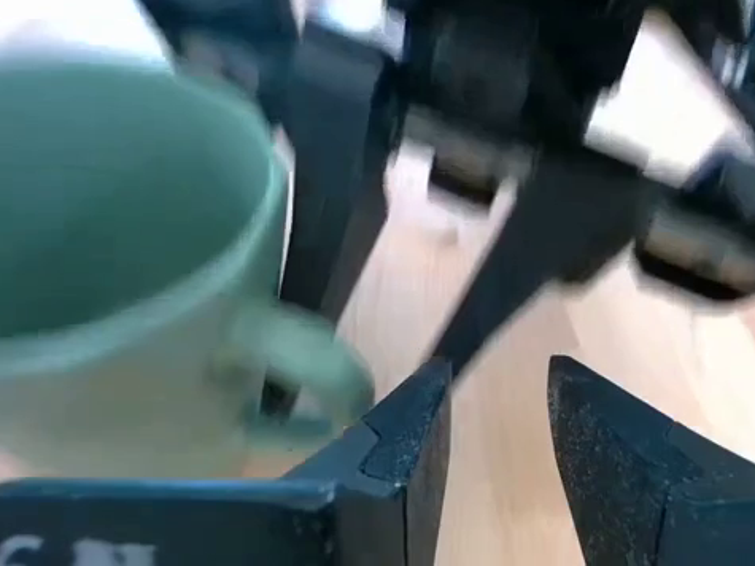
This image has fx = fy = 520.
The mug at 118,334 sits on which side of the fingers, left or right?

left

